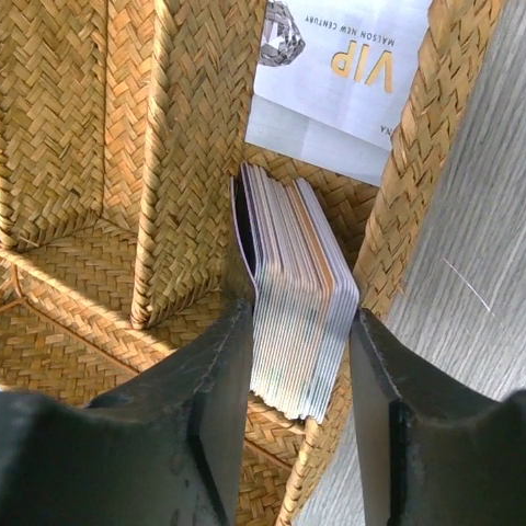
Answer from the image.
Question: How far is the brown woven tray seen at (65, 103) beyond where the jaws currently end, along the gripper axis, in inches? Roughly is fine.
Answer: 4 inches

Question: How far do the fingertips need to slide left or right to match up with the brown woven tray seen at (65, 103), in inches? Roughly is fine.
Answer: Left 4 inches

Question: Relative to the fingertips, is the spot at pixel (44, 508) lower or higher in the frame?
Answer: Lower

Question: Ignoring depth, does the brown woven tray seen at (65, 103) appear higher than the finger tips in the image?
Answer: Yes

